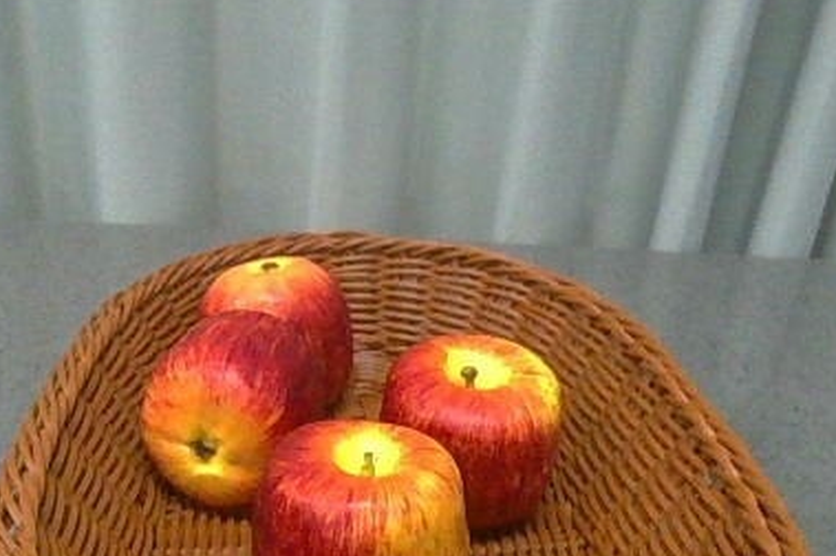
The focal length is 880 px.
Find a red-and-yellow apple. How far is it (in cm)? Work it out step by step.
Position in the image: (237, 382)
Edge pixels: (168, 477), (289, 323)
Span in the image = sqrt((289 - 168)**2 + (477 - 323)**2) = 196 px
Physical span ~ 7.4 cm
Distance from the camera = focal length * physical span / span in the image = 880 * 7.4 / 196 = 33.2 cm
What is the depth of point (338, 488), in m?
0.249
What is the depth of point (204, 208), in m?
0.697
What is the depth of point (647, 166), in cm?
66.0
